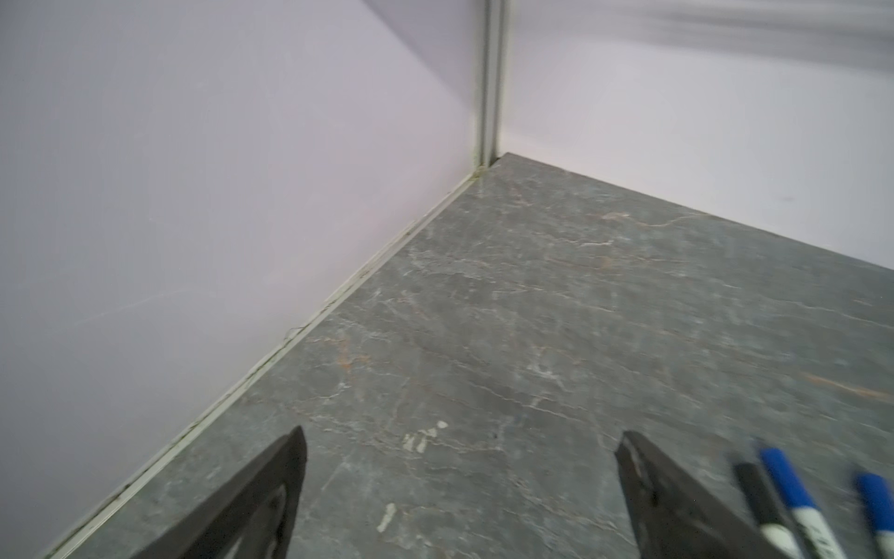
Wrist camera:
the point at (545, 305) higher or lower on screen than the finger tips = higher
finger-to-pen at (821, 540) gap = 27.3 cm
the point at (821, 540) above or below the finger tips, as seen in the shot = below
